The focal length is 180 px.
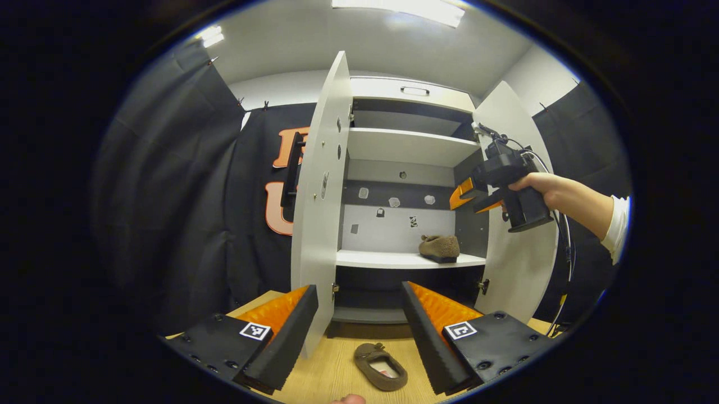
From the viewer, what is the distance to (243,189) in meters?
0.951

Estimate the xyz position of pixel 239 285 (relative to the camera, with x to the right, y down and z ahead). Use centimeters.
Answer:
(-74.8, 56.8, 84.1)

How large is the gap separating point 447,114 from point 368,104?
1.138ft

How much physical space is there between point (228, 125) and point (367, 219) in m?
1.127

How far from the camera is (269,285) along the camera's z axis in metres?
0.959

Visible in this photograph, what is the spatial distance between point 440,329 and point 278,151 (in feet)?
3.979

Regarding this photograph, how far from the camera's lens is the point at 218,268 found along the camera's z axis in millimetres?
736

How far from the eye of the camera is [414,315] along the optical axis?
0.332 ft

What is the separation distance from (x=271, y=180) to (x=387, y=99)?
83.0 centimetres

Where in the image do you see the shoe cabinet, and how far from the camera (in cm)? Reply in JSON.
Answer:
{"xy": [410, 90], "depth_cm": 57.5}

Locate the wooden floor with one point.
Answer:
[331, 370]

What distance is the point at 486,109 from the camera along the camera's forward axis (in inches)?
17.89

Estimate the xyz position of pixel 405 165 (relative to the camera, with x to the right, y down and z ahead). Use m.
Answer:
(0.238, -0.229, 0.869)

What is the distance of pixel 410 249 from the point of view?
0.835 m

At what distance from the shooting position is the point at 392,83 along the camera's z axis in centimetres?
58.2

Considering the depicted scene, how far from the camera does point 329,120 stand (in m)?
0.378
